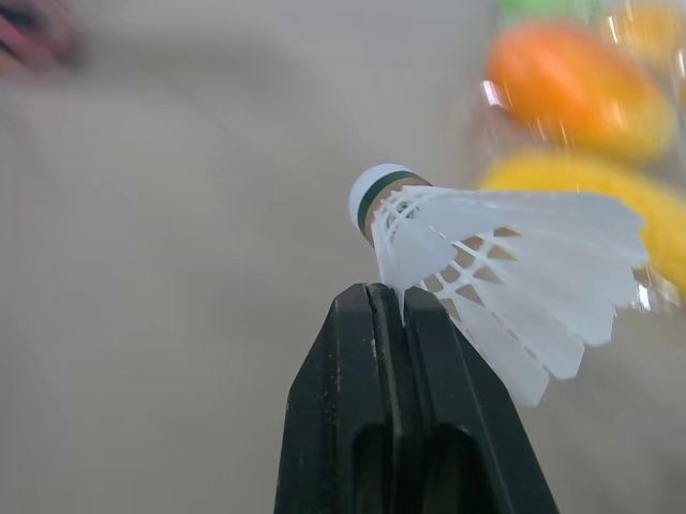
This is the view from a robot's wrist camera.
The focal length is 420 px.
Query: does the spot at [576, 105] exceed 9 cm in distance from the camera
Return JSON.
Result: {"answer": true}
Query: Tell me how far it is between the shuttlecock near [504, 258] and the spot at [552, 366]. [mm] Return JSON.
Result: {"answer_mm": 31}
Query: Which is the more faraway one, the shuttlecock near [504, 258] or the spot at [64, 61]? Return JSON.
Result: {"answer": "spot at [64, 61]"}
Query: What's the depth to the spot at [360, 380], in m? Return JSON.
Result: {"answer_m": 0.061}
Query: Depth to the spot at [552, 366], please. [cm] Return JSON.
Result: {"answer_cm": 11.0}
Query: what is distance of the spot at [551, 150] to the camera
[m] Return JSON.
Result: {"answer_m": 0.242}
